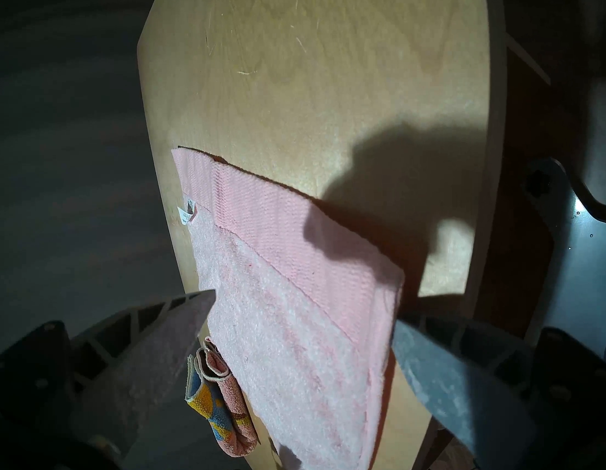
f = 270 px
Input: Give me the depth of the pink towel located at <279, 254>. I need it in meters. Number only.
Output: 0.173
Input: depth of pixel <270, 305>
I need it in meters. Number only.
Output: 0.197
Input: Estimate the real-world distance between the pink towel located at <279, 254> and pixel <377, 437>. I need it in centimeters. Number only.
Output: 12.6
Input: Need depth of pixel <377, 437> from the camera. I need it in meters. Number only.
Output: 0.147
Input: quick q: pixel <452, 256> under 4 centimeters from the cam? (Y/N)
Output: N
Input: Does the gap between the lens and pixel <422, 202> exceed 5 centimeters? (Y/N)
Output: Y
